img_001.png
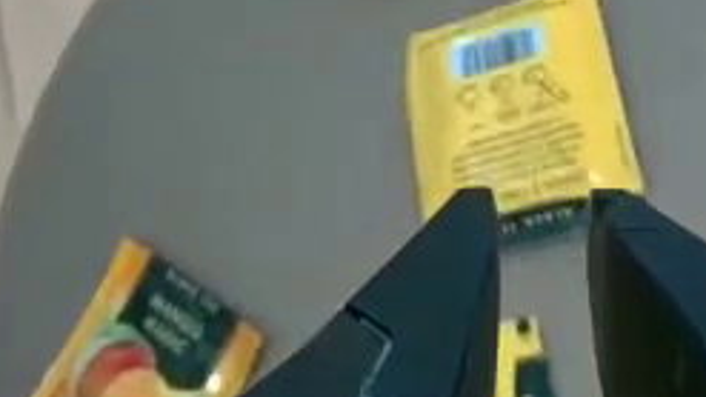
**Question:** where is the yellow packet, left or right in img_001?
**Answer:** right

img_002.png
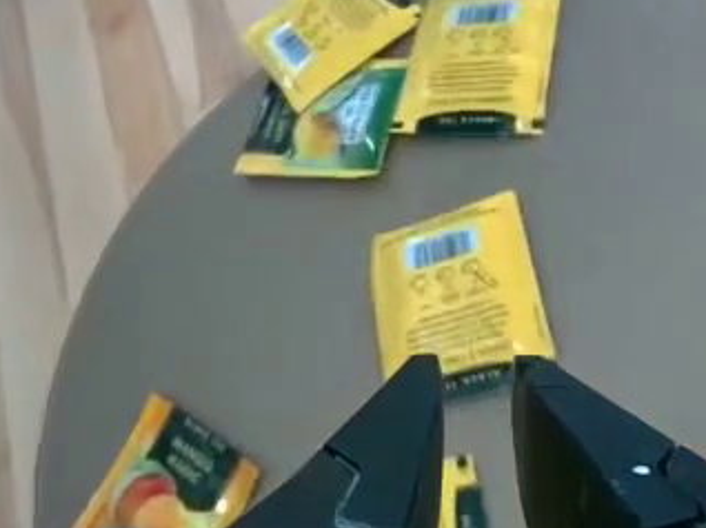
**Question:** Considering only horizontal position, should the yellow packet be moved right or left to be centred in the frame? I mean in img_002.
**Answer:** left

